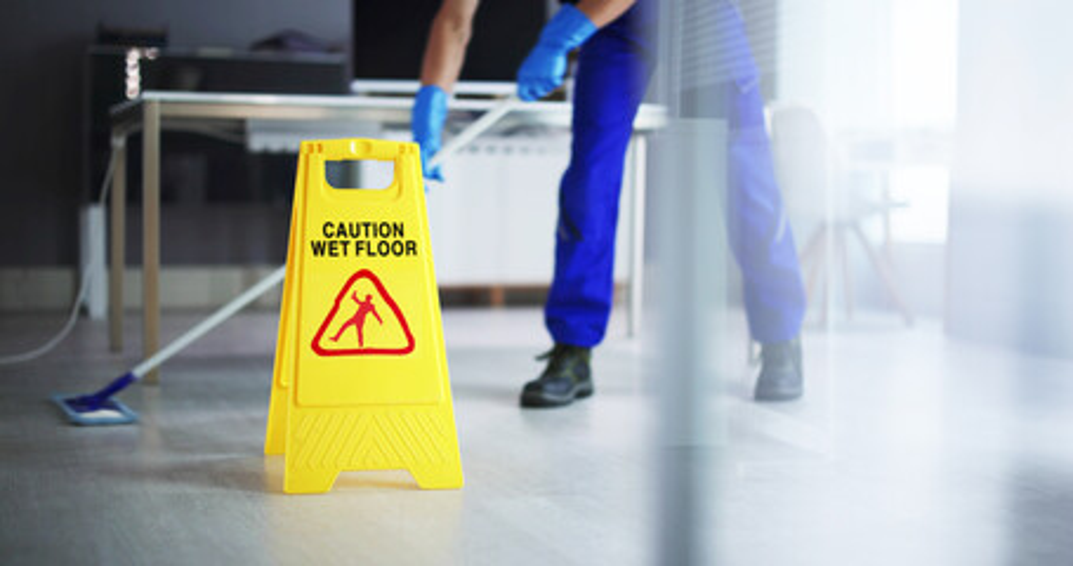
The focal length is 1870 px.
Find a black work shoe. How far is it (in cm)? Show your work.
Location: (560, 378)
Opposite edges: (527, 406), (590, 350)
Span in the image = sqrt((590 - 527)**2 + (406 - 350)**2) = 84 px
True span ~ 20.1 cm
Depth = focal length * true span / span in the image = 1870 * 20.1 / 84 = 447.5 cm
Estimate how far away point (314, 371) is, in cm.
345.1
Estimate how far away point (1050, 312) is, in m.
2.561
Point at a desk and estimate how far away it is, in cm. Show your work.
Location: (307, 112)
Opposite edges: (114, 182), (661, 121)
Span in the image = sqrt((661 - 114)**2 + (182 - 121)**2) = 550 px
True span ~ 139.7 cm
Depth = focal length * true span / span in the image = 1870 * 139.7 / 550 = 475.0 cm
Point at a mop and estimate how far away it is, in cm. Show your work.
Location: (123, 413)
Opposite edges: (76, 423), (515, 97)
Span in the image = sqrt((515 - 76)**2 + (423 - 97)**2) = 547 px
True span ~ 121.3 cm
Depth = focal length * true span / span in the image = 1870 * 121.3 / 547 = 414.7 cm
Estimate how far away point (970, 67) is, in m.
2.599
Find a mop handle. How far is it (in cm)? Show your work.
Location: (281, 272)
Opposite edges: (135, 376), (512, 102)
Span in the image = sqrt((512 - 135)**2 + (376 - 102)**2) = 466 px
True span ~ 111.1 cm
Depth = focal length * true span / span in the image = 1870 * 111.1 / 466 = 445.8 cm
